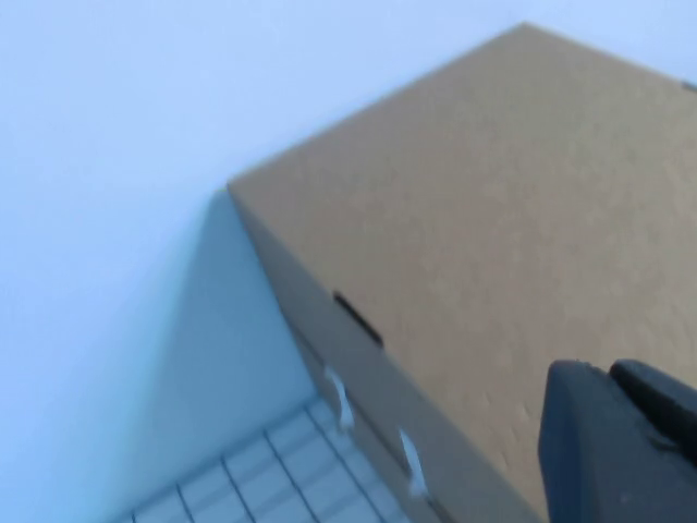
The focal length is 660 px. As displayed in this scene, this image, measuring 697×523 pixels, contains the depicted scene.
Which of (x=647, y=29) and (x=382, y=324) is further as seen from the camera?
(x=647, y=29)

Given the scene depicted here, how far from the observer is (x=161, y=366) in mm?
555

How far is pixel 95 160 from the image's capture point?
430 millimetres

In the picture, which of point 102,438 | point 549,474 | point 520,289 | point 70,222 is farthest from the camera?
point 102,438

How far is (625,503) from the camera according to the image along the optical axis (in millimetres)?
73

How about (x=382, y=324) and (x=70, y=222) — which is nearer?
(x=382, y=324)

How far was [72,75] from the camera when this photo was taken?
15.58 inches

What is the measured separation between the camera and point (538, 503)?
11.07 inches

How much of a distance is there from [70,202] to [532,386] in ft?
1.021

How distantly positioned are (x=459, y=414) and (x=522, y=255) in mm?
107

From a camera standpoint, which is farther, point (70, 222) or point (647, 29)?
point (647, 29)

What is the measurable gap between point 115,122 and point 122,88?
2.2cm

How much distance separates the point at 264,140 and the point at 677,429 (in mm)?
424

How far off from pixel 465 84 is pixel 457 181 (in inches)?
4.41

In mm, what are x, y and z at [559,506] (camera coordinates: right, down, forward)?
(34, 37, 105)

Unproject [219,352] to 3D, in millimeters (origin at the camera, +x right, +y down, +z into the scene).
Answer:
(-107, 73, 578)

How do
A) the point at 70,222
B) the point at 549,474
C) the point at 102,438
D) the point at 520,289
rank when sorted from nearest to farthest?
the point at 549,474
the point at 520,289
the point at 70,222
the point at 102,438

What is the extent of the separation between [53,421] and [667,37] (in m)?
0.656

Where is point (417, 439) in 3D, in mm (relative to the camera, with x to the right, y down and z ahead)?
(45, 101, 392)

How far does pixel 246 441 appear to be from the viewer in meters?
0.642

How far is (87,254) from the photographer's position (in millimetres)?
464

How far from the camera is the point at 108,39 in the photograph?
396 millimetres

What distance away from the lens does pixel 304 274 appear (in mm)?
415
